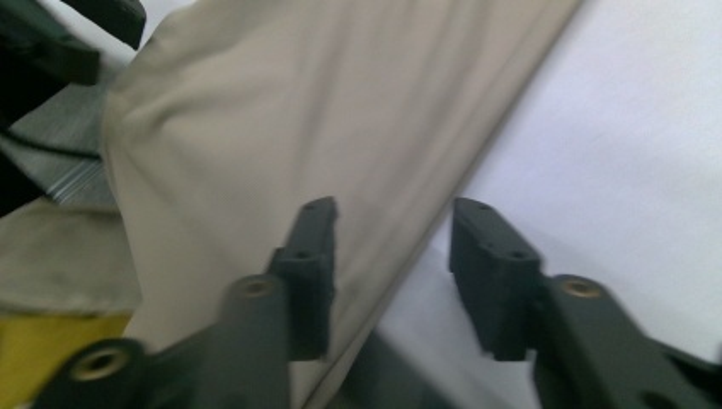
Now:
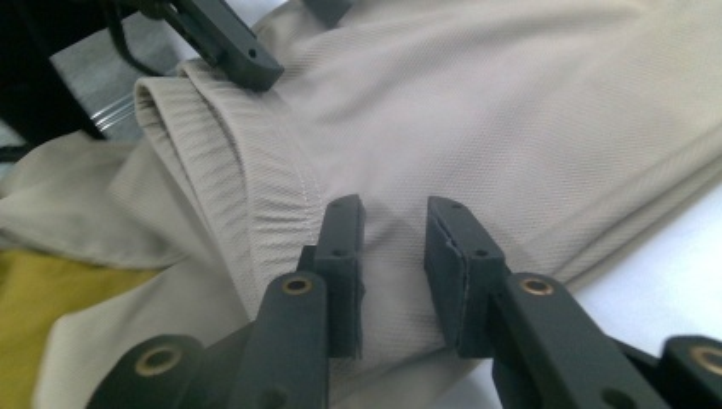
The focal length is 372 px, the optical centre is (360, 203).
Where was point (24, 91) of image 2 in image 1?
out of view
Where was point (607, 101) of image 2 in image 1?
[517, 49]
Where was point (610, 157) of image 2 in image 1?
[530, 91]
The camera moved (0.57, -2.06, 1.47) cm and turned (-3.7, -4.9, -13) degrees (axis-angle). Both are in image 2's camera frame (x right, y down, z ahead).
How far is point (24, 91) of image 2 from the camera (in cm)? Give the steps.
Match in image 1: out of view, so can't triangulate
Depth ~ 32.7 cm
